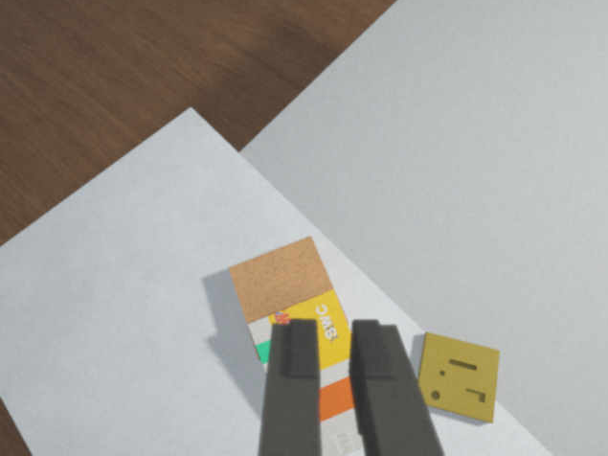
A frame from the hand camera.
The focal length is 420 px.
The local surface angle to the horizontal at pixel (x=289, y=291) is 0°.
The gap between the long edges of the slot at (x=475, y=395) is 0.8 cm.
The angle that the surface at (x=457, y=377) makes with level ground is 0°.
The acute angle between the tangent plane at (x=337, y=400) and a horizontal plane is 15°.
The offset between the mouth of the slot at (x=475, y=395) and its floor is 0.4 cm.
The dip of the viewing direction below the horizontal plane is 67°.
